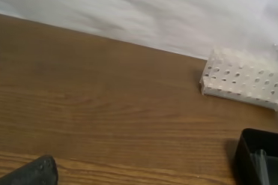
[request] Along the approach direction, how far must the gripper still advance to reach the rack near (247, 81)? Measure in millimeters. Use a full sentence.
[reply] Measured along the approach axis, the fingertips are short of the rack near (247, 81) by 390 mm.
[request] Sideways adjustment for the rack near (247, 81)? Measure in millimeters. Use a full sentence.
[reply] The lateral offset of the rack near (247, 81) from the gripper fingertips is 130 mm to the right.
